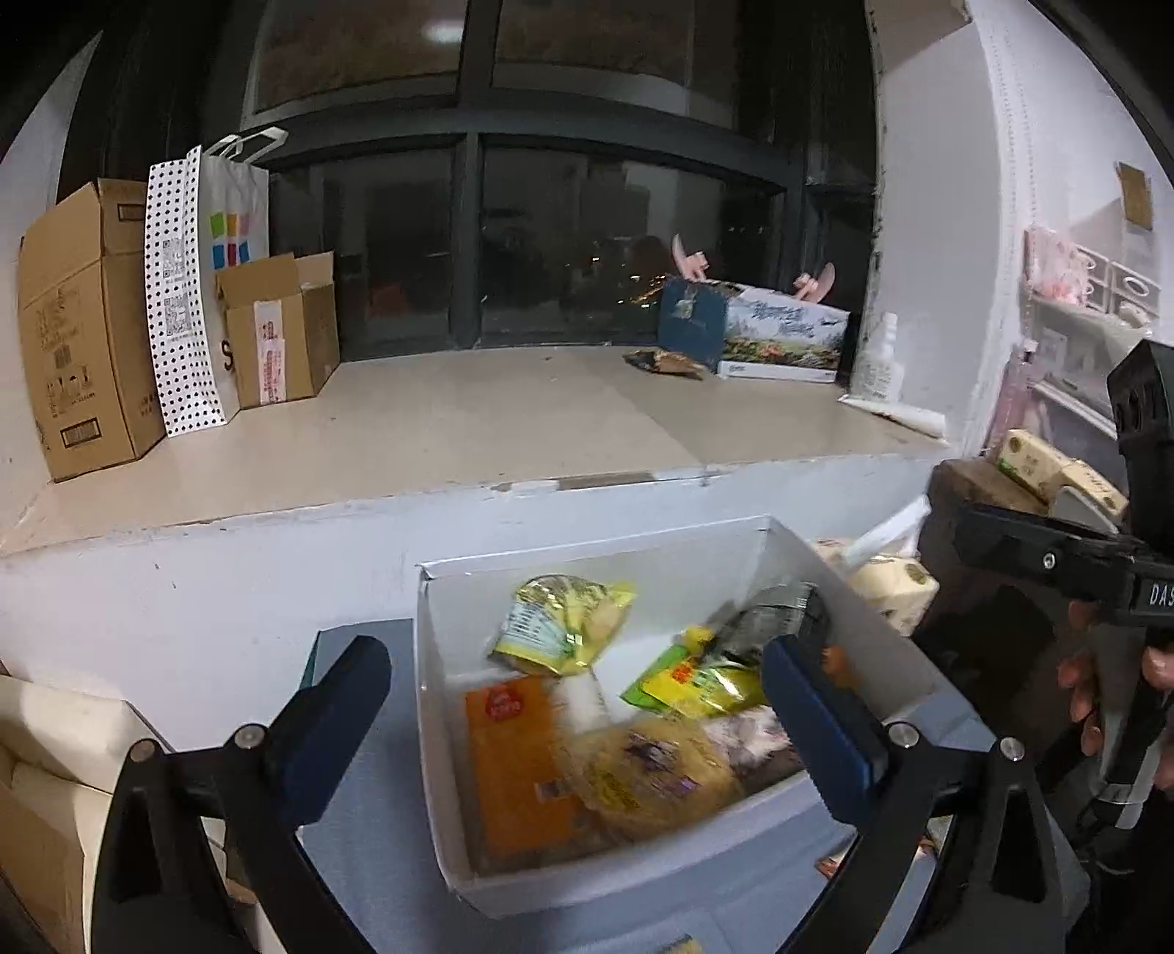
Q1. With respect to the yellow snack packet near column 560, row 624, what is the relative position of the white box near column 695, row 574 along the camera's left/right, up/down and forward/back axes? I need it in mm.
A1. 106 mm to the right, then 14 mm up, then 95 mm forward

Q2. Is the yellow snack packet near column 560, row 624 too wide to fit in a gripper that opens to 47 mm?
A2. yes

